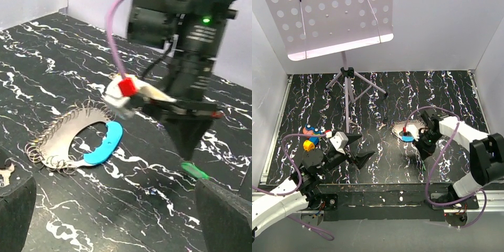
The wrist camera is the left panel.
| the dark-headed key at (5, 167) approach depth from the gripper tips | 17 centimetres. |
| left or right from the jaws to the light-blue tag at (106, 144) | Left. |
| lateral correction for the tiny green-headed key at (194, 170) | Right: 13 centimetres. |
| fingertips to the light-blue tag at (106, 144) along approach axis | 24 centimetres. |
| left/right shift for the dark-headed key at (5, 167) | Left: 17 centimetres. |
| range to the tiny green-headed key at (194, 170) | 47 centimetres. |
